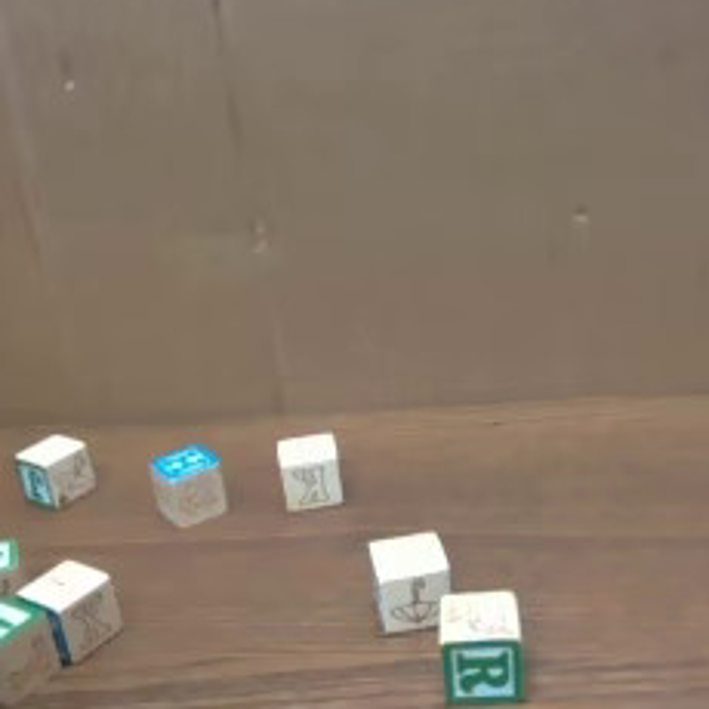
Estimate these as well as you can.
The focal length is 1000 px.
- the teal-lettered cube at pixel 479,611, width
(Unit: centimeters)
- About 3.0 cm across.
